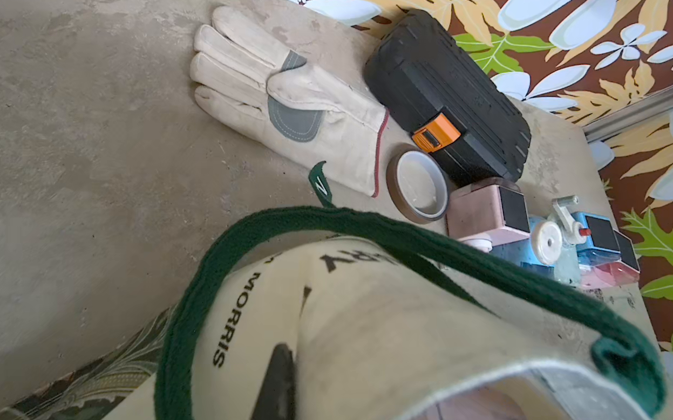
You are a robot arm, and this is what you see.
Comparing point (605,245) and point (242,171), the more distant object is point (605,245).
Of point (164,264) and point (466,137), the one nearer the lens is point (164,264).
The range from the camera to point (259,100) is 37.1cm.
